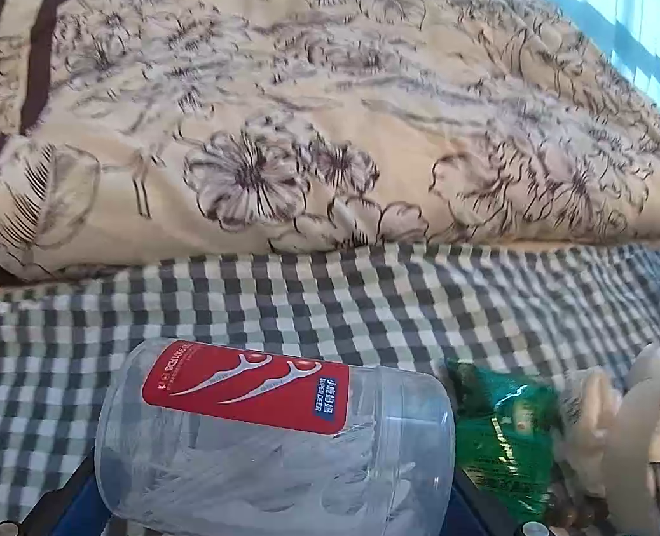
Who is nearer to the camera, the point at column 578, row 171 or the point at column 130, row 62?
The point at column 578, row 171
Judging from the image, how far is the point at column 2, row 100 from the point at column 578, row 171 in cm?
About 62.1 cm
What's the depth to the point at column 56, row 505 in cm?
About 6.1 cm
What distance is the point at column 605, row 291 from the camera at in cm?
About 26.7 cm
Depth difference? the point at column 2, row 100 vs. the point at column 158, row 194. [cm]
About 11.4 cm
